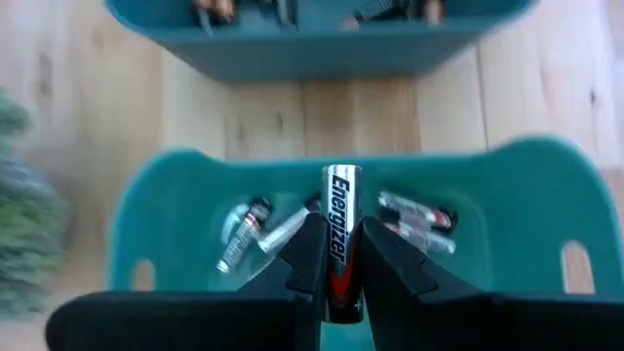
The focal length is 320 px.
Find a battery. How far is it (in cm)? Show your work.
Location: (341, 190)
Opposite edges: (341, 165), (343, 323)
Size in the image = sqrt((343 - 341)**2 + (323 - 165)**2) = 158 px
True size ~ 4.4 cm
Depth = focal length * true size / size in the image = 320 * 4.4 / 158 = 8.9 cm
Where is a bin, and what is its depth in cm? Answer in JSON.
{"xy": [525, 191], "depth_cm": 16.7}
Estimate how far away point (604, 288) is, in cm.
13.1
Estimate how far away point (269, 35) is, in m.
0.139
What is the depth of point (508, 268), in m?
0.189
